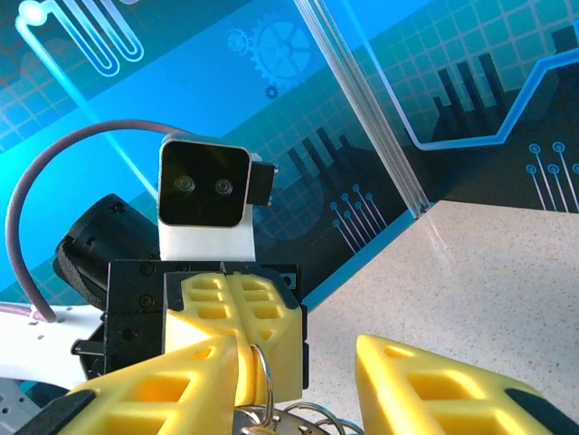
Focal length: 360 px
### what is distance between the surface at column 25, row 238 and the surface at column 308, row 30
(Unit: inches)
28.0 in

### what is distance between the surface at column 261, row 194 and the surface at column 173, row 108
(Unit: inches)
23.8 in

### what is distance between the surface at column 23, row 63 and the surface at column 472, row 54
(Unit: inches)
29.9 in

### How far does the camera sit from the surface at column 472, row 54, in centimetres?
55.8 cm

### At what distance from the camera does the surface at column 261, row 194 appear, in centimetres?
18.4 cm

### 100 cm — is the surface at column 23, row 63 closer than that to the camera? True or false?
True

